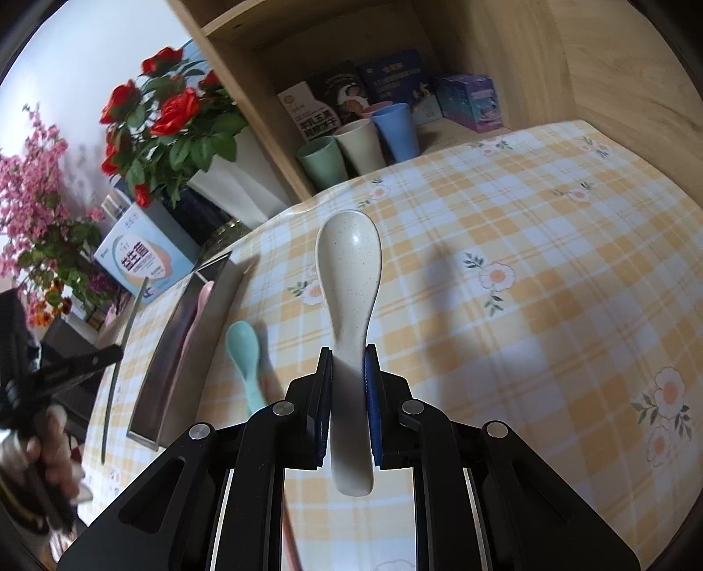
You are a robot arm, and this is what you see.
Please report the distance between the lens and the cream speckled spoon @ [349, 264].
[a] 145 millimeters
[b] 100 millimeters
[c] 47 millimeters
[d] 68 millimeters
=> [a]
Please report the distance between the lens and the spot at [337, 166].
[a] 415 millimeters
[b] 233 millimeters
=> [a]
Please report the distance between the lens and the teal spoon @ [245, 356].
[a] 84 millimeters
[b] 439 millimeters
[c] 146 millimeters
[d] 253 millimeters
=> [d]
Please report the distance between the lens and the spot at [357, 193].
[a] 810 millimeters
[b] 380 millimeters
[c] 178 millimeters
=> [b]
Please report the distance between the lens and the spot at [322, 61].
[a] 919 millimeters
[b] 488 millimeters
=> [b]
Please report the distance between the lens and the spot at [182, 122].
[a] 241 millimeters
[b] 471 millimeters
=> [a]
